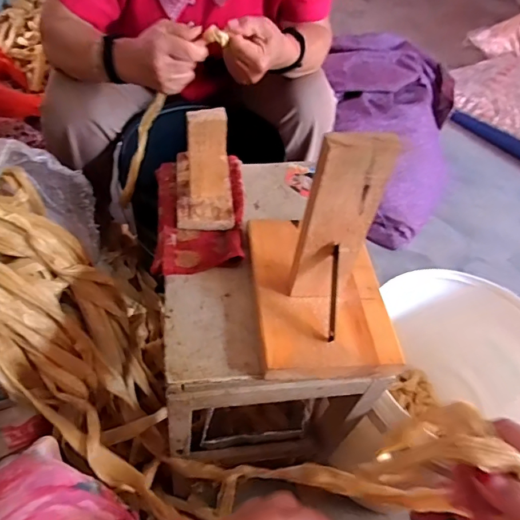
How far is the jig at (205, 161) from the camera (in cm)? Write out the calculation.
Opposite edges: (206, 109), (206, 230)
True span ≈ 15.1 cm
Apparent span = 230 - 109 = 121 px
Focal length ≈ 450 px
Depth = focal length · true span / apparent span = 450 · 15.1 / 121 = 56.2 cm
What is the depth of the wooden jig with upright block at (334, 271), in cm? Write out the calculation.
Opposite edges: (328, 133), (333, 378)
True span ≈ 23.4 cm
Apparent span = √((333 - 328)² + (378 - 133)²) = 245 px
Depth = focal length · true span / apparent span = 450 · 23.4 / 245 = 43.0 cm
